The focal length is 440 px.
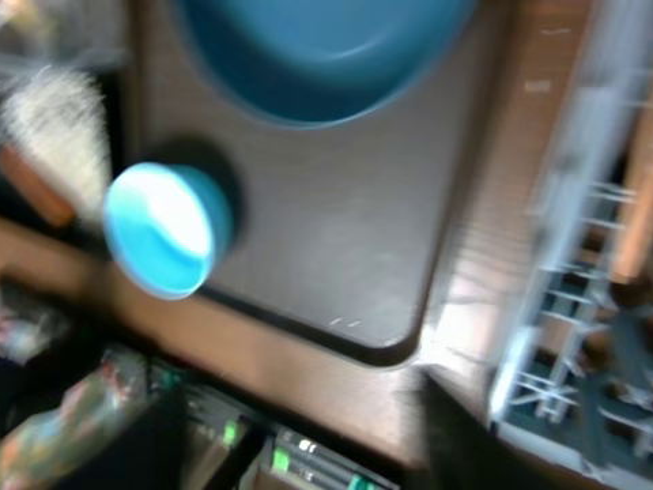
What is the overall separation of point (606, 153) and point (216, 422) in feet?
1.495

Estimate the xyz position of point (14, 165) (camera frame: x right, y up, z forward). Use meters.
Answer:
(-0.374, 0.095, 0.499)

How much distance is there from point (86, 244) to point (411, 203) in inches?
14.52

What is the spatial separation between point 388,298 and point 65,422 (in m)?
1.389

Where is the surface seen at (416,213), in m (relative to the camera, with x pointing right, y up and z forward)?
(0.065, 0.023, 0.326)

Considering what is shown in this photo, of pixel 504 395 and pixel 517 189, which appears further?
pixel 517 189

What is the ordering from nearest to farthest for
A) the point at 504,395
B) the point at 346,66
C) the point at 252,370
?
the point at 504,395, the point at 346,66, the point at 252,370

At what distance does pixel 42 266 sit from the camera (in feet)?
1.835

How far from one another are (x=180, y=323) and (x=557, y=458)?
36.8 centimetres

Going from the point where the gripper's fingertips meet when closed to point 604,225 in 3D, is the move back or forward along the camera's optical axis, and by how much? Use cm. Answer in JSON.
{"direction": "forward", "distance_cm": 17.2}

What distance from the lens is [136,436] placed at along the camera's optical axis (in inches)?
2.48

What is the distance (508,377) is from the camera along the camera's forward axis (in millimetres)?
234

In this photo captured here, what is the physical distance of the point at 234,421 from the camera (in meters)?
0.477

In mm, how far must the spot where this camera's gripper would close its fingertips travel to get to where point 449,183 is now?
245

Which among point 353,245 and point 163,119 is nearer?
point 353,245

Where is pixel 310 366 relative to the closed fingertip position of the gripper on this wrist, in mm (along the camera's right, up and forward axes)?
(-8, -82, 329)

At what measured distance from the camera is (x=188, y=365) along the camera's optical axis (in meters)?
0.502

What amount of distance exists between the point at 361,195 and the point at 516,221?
0.356 ft

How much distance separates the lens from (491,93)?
27.9 cm

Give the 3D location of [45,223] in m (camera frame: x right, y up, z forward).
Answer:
(-0.342, 0.026, 0.512)

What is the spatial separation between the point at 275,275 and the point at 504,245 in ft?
0.627

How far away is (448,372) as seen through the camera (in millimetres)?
365

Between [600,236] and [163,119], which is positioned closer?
[600,236]

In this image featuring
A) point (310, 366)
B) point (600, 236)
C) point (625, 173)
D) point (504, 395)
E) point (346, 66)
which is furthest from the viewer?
point (310, 366)

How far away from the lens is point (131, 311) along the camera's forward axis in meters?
0.512

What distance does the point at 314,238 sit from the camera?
36.9 centimetres

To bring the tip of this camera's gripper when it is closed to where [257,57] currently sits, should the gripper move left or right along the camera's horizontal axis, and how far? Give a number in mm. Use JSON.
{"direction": "left", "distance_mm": 43}
